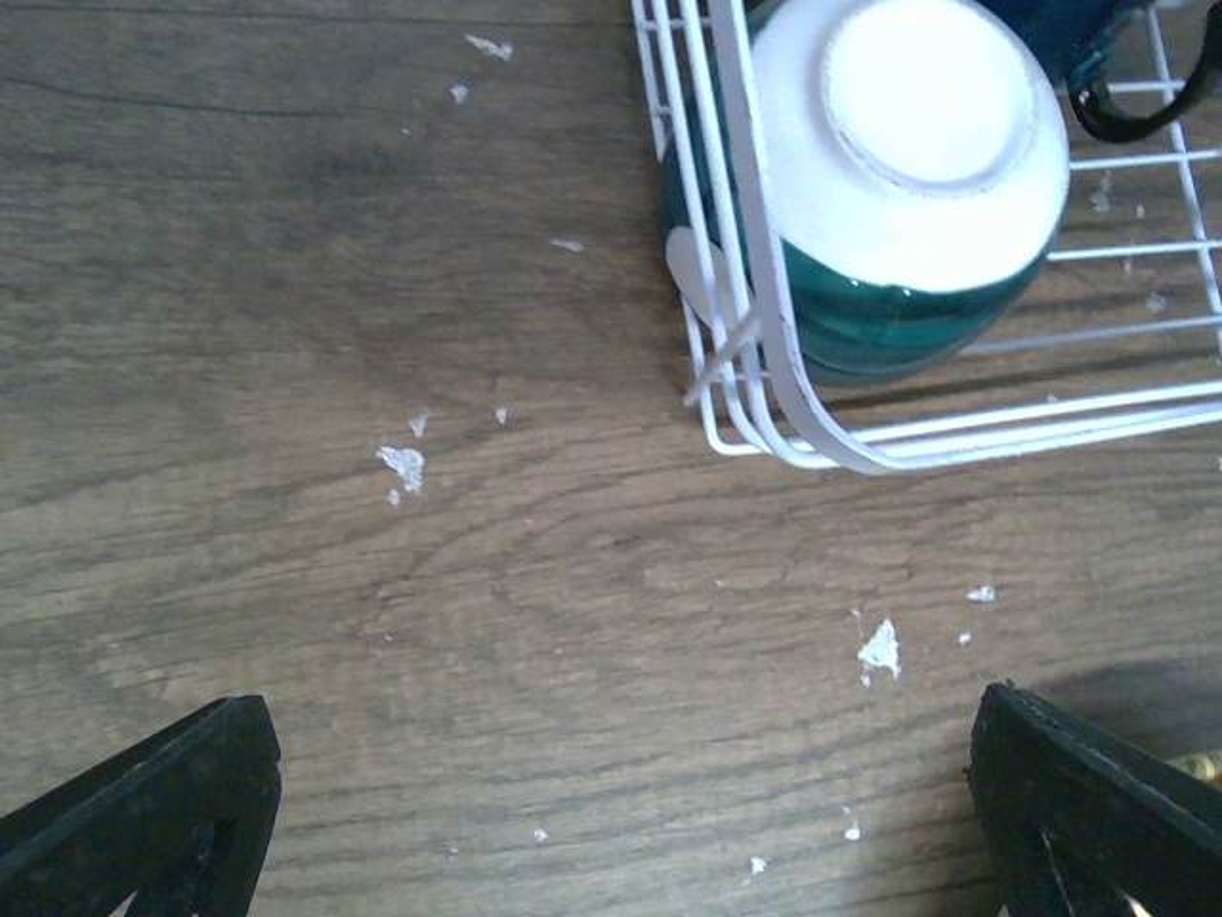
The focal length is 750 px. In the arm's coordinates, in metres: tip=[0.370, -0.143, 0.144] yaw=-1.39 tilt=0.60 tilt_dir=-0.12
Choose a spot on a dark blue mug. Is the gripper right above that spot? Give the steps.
Dark blue mug: pixel (1066, 33)
Going straight down, the gripper lands at: (535, 643)
Gap right in the picture ~ 0.138 m
Gap up in the picture ~ 0.166 m
Picture right, in the arm's axes = (cos(yaw), sin(yaw)) = (cos(-1.39), sin(-1.39)) = (0.180, -0.984)
Picture up, in the arm's axes = (-sin(yaw), cos(yaw)) = (0.984, 0.180)
Move = gap right * picture right + gap up * picture up = 0.138 * (0.180, -0.984) + 0.166 * (0.984, 0.180) = (0.188, -0.106) m
Target = tip + move = (0.370, -0.143) + (0.188, -0.106) = (0.558, -0.249) m
Distance to move = sqrt(0.188**2 + (-0.106)**2) = 0.216 m
Lined up (within 0.02 m)? 0.216 >= 0.02, so no
